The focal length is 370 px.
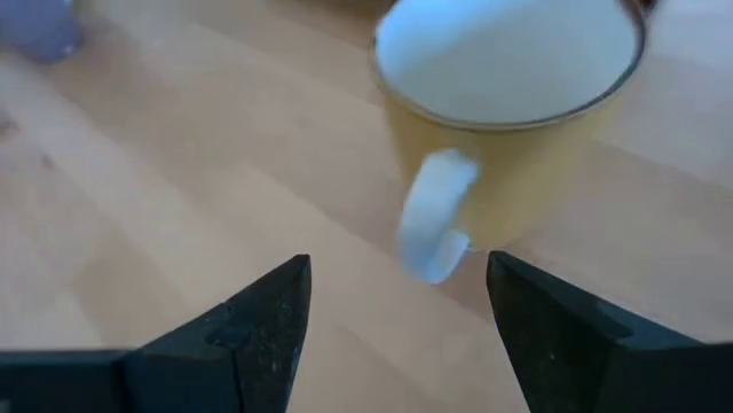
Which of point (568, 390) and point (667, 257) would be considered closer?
point (568, 390)

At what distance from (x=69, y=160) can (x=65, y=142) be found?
0.03 meters

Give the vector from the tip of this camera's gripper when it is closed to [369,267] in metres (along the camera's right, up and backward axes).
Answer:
(-0.008, -0.017, -0.111)

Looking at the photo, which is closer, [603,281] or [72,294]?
[603,281]

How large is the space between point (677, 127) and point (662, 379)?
0.798 ft

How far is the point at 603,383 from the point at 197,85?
0.36 metres

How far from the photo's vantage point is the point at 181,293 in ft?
0.77

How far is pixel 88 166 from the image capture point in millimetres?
312

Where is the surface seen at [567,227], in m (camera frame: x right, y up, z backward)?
(0.114, -0.011, -0.209)

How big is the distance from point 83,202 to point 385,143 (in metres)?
0.24

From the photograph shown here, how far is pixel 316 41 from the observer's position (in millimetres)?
335

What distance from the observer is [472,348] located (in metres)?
0.19

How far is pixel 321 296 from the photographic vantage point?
21.7 cm

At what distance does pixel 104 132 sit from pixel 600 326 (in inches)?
15.40

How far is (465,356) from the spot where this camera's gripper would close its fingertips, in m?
0.10

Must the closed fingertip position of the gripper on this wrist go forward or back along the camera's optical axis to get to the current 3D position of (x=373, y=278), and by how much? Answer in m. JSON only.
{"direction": "forward", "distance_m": 0.107}

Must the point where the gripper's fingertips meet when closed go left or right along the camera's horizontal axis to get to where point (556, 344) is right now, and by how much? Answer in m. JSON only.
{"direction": "right", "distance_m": 0.027}

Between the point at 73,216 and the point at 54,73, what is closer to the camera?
the point at 73,216

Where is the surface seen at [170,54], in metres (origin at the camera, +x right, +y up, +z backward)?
(-0.195, 0.153, -0.371)

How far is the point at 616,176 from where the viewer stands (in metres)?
0.22

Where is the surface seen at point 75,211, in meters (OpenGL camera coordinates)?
(-0.227, -0.003, -0.289)

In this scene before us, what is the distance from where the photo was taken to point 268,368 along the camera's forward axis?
2.72 inches

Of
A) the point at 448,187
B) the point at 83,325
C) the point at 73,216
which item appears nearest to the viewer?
the point at 448,187

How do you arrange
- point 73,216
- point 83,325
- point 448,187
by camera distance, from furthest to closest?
point 73,216, point 83,325, point 448,187

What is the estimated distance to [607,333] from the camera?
0.06m

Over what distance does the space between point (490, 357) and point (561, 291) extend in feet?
0.41

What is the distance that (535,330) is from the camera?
0.08 metres
